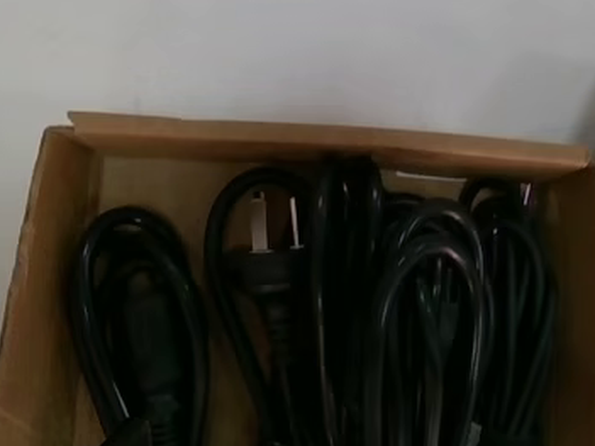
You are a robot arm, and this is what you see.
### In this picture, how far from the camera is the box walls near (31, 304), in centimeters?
22.6 centimeters.

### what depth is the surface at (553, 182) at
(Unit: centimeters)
25.0 centimeters.

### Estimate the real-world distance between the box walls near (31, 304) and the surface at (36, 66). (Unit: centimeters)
9.1 centimeters.

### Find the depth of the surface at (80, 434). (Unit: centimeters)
26.8 centimeters.

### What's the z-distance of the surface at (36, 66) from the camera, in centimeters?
25.5 centimeters.

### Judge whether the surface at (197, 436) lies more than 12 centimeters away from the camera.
Yes.

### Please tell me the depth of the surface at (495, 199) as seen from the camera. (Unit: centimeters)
25.7 centimeters.

